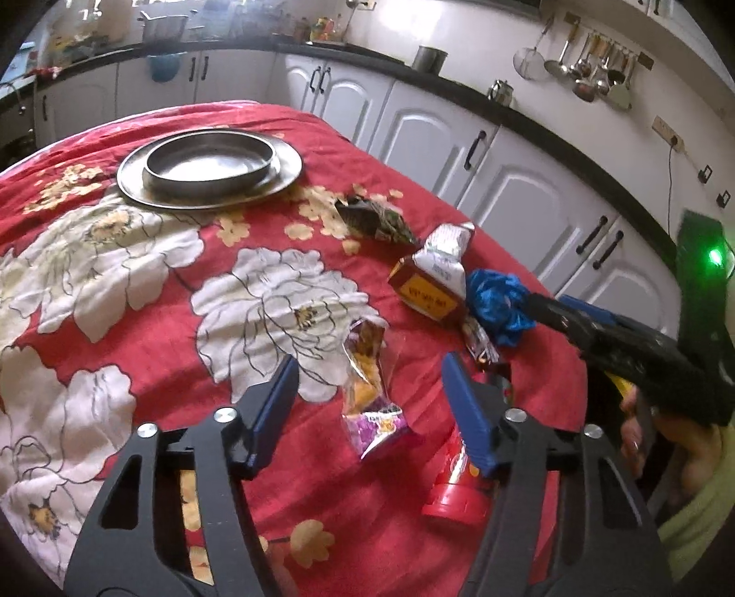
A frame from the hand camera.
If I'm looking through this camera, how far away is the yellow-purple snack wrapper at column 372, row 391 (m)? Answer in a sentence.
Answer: The image puts the yellow-purple snack wrapper at column 372, row 391 at a depth of 0.125 meters.
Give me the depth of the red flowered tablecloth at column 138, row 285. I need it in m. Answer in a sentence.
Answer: The distance from the camera to the red flowered tablecloth at column 138, row 285 is 0.124 meters.
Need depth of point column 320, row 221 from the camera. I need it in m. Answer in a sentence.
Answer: The estimated depth of point column 320, row 221 from the camera is 0.233 meters.
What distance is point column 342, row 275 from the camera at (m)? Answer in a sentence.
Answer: The image puts point column 342, row 275 at a depth of 0.200 meters.
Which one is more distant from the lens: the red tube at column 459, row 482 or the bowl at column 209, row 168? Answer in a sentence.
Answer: In terms of distance to the camera, between the red tube at column 459, row 482 and the bowl at column 209, row 168 the larger belongs to the bowl.
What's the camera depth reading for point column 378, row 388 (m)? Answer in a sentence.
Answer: The camera sees point column 378, row 388 at a depth of 0.142 meters.
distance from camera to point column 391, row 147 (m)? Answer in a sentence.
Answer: The scene depth at point column 391, row 147 is 0.887 meters.
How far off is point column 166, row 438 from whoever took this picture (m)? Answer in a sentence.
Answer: The range from the camera to point column 166, row 438 is 0.062 meters.
